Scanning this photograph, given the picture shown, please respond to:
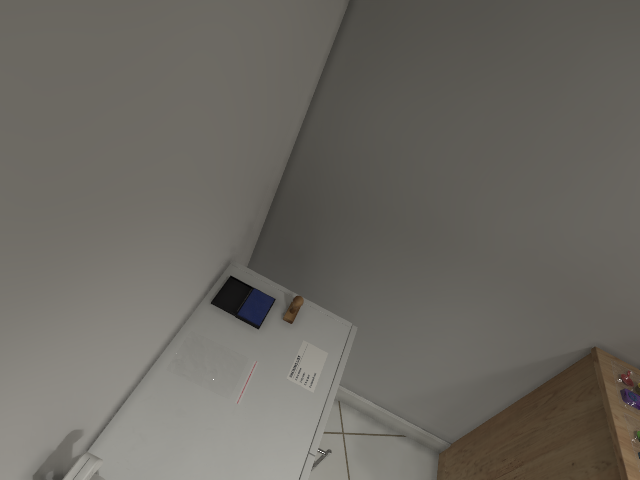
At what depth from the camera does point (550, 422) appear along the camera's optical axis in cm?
139.3

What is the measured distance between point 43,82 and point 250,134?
0.521 meters

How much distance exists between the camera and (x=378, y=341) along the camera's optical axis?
5.480ft

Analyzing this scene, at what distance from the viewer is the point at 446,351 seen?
1.586 m

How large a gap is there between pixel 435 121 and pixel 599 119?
371 millimetres

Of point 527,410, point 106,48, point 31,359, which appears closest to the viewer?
point 106,48

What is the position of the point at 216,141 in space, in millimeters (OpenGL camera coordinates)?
(-155, 148, -636)

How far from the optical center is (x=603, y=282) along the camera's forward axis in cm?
122.7

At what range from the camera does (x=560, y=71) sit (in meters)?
0.961

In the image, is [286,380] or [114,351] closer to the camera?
[114,351]

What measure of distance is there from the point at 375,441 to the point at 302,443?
107.3cm

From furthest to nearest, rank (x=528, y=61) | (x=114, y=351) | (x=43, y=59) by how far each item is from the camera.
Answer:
(x=528, y=61) > (x=114, y=351) > (x=43, y=59)

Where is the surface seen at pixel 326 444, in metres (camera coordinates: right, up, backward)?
(0.028, -0.869, -1.805)

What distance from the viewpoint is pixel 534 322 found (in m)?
1.385

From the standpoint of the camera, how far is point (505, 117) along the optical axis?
3.453 ft

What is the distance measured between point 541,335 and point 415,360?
47.1 centimetres

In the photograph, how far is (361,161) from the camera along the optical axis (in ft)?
4.079

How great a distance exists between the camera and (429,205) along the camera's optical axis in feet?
4.125

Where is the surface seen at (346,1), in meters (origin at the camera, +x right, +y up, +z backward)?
(0.061, 0.553, -0.984)

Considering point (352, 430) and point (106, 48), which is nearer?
point (106, 48)

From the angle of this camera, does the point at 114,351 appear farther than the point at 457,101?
No

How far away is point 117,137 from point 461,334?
1.389 metres

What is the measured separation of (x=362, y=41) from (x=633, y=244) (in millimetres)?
894
